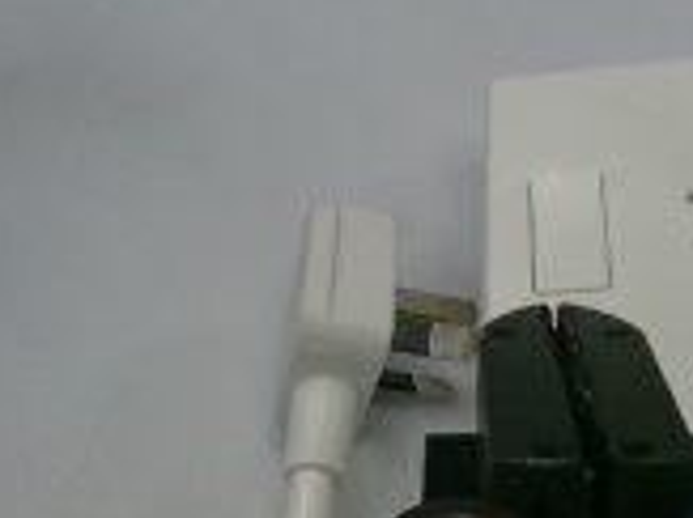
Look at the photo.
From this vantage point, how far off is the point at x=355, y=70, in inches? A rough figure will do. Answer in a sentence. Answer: Its depth is about 10 inches.
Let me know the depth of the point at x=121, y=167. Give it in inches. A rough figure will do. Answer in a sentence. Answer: I'd estimate 10 inches.
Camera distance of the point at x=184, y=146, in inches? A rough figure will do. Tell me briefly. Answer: 10 inches, roughly.
